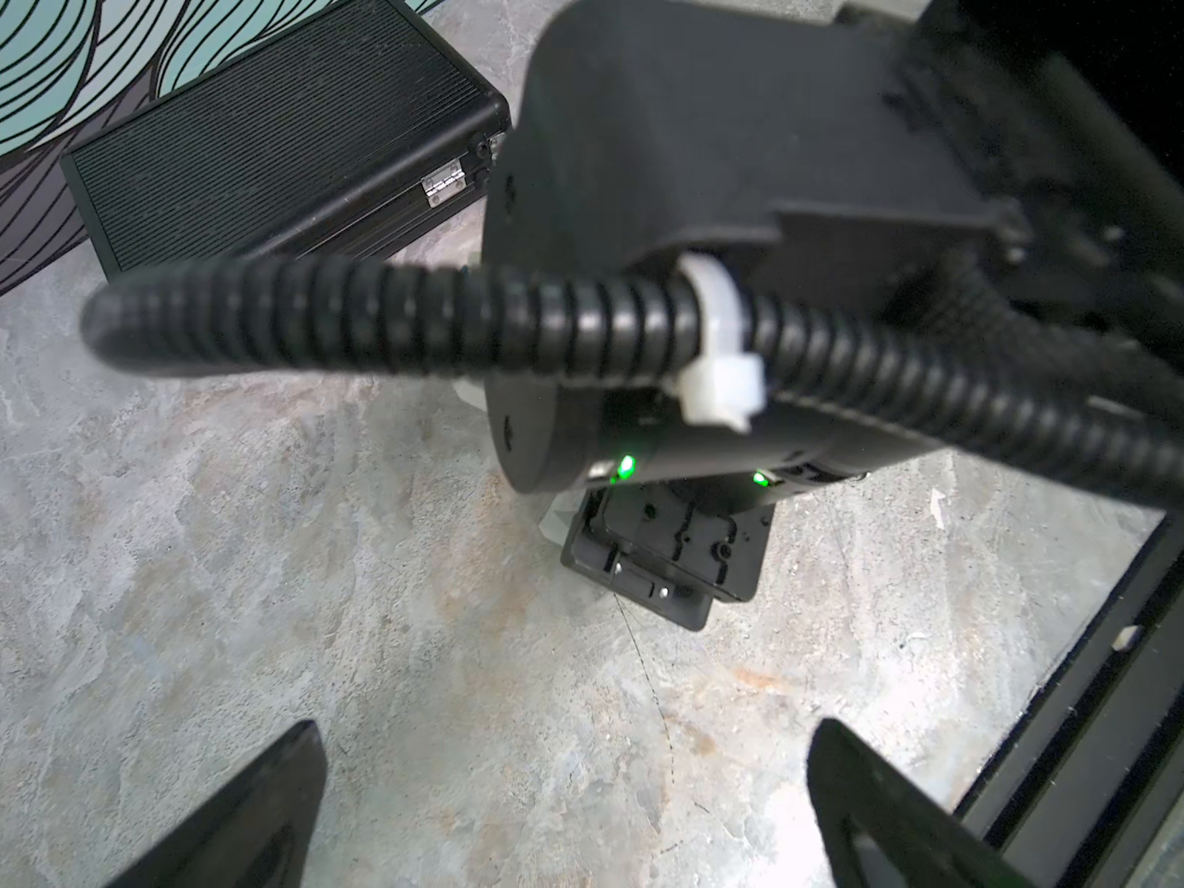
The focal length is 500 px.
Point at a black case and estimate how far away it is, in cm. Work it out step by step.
Location: (286, 155)
Edge pixels: (105, 272), (470, 66)
Apparent span = √((470 - 105)² + (272 - 66)²) = 419 px
Real span ≈ 29.1 cm
Depth = focal length × real span / apparent span = 500 × 29.1 / 419 = 34.7 cm
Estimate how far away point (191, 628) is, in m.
0.312
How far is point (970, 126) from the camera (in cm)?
7.3
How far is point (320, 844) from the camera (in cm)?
26.0
